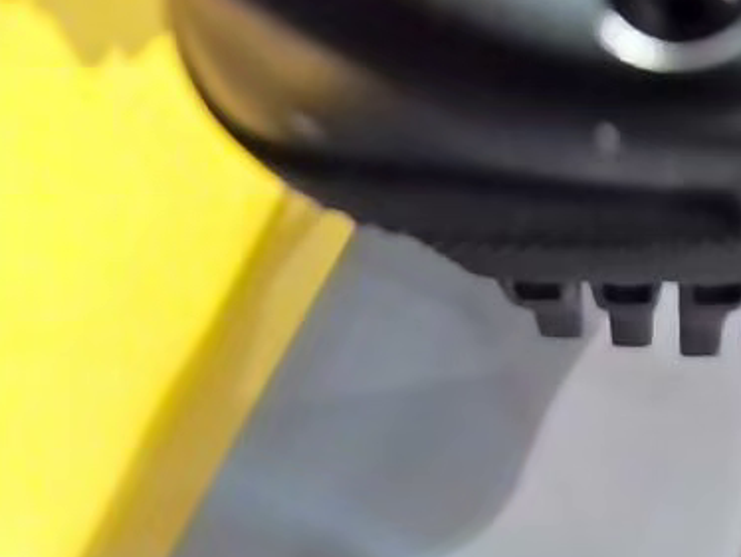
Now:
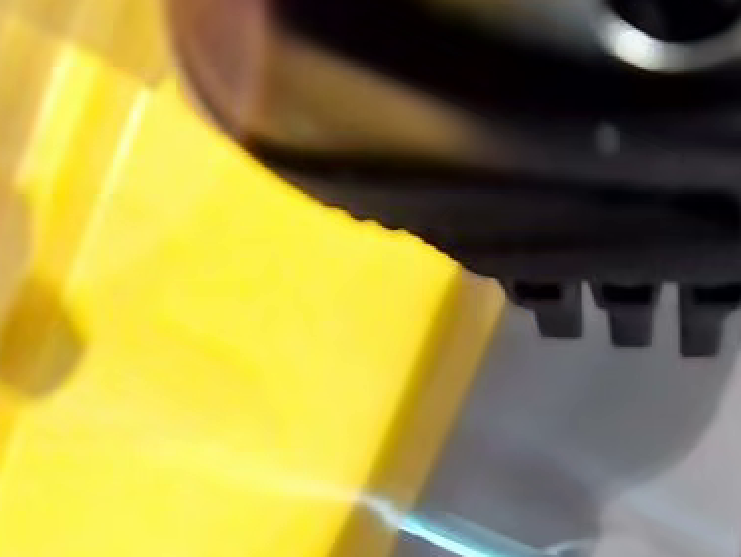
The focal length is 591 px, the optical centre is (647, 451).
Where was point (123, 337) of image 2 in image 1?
out of view
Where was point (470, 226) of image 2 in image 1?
on the gripper
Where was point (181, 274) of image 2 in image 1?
out of view
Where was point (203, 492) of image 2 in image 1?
out of view
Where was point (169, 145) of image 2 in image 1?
out of view
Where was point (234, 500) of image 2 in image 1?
out of view
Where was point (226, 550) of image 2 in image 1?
out of view
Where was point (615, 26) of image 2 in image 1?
moved
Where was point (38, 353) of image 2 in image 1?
out of view
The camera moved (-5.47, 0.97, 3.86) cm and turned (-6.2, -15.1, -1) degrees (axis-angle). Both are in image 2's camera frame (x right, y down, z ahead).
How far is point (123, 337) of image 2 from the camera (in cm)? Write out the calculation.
In image 1: out of view, so can't triangulate
Estimated depth ≈ 15.9 cm
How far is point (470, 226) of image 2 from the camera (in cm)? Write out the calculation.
In image 1: it moves with the camera, so can't triangulate
Estimated depth ≈ 6.0 cm
